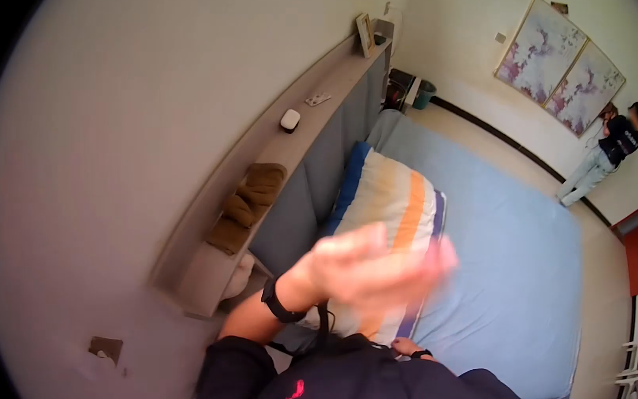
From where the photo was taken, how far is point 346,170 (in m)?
1.010

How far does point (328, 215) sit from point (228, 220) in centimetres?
55.6

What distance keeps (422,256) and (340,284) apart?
0.830 metres

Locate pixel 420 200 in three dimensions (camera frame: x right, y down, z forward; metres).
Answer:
(0.428, 0.001, 0.968)

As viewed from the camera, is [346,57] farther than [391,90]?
No

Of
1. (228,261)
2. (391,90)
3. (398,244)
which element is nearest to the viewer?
(228,261)

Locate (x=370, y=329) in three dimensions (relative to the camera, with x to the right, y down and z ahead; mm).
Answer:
(164, 432, 715)

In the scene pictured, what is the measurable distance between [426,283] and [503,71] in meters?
1.979

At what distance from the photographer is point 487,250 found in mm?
1039

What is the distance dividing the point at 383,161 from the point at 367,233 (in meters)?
0.907

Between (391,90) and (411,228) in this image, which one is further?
(391,90)

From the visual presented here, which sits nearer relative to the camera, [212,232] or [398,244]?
[212,232]

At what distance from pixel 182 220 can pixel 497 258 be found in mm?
1389

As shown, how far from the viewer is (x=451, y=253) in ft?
3.164

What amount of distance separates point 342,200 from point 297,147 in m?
0.397

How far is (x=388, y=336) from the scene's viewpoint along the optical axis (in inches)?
28.76

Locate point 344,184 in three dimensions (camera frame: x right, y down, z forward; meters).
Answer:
(0.107, -0.063, 1.011)

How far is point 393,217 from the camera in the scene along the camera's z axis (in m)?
0.904

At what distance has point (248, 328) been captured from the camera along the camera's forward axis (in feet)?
0.943

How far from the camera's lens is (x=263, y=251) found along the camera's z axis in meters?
0.615

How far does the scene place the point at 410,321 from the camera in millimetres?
779

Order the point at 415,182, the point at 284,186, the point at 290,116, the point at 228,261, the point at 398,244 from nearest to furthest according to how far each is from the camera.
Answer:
the point at 228,261 < the point at 284,186 < the point at 290,116 < the point at 398,244 < the point at 415,182

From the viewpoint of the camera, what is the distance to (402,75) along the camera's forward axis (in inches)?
63.84
